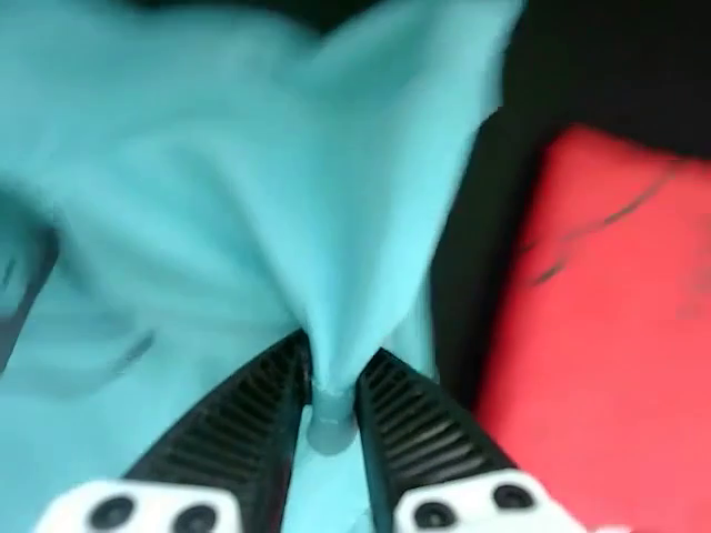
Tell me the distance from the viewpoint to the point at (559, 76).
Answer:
The point at (559, 76) sits about 0.215 meters away.
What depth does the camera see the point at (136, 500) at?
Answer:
I'd estimate 0.074 meters.
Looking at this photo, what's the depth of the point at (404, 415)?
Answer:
Close to 0.098 meters.
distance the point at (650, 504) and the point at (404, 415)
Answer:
The distance is about 0.158 meters.
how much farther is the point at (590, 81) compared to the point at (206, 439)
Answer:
Approximately 0.127 meters.
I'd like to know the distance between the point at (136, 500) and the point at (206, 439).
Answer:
roughly 0.017 meters
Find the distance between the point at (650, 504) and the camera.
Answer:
0.195 meters from the camera.
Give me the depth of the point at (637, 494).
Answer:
The depth is 0.194 meters.
